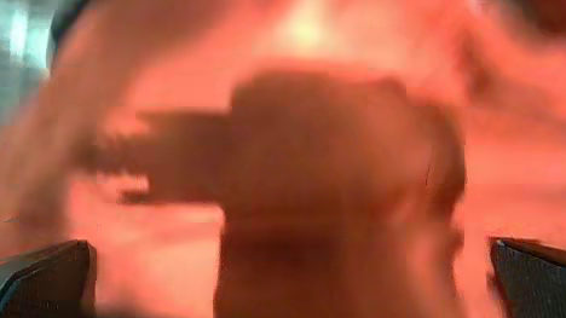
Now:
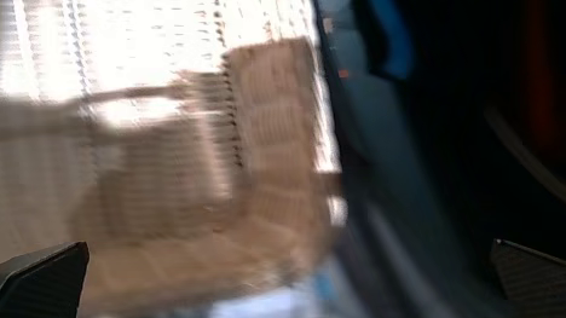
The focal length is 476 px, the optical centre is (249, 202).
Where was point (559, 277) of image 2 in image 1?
on the gripper
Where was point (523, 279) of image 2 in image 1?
on the gripper
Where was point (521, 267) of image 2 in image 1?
on the gripper
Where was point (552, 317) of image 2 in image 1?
on the gripper
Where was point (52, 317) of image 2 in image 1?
on the gripper
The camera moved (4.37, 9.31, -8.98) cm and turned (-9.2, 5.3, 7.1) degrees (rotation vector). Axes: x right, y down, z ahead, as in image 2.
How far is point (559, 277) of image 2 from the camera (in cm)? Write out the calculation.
Same point in image 1: it moves with the camera, so can't triangulate
Depth by eye ~ 9.0 cm
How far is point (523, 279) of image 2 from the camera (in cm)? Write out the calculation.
Same point in image 1: it moves with the camera, so can't triangulate
Depth by eye ~ 10.1 cm
